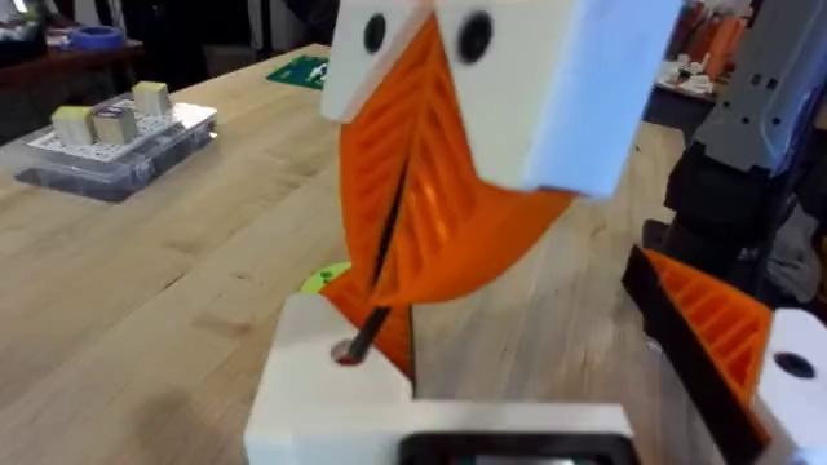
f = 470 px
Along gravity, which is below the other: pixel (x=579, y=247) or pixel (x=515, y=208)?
Pixel (x=579, y=247)
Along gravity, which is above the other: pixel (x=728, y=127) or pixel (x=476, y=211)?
Pixel (x=476, y=211)
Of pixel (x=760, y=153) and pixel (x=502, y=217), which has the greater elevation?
Pixel (x=502, y=217)
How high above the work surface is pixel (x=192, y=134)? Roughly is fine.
0.02 m
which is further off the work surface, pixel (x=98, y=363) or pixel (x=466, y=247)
Pixel (x=466, y=247)
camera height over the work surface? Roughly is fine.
0.28 m
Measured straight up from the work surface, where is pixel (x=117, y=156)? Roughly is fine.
0.04 m
